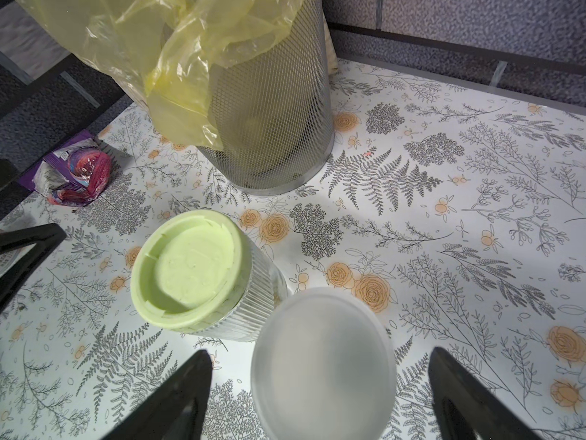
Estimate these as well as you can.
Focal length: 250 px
The breadth of the green lid is about 8 centimetres.
Measured from the camera, the yellow bag is 15 centimetres away.
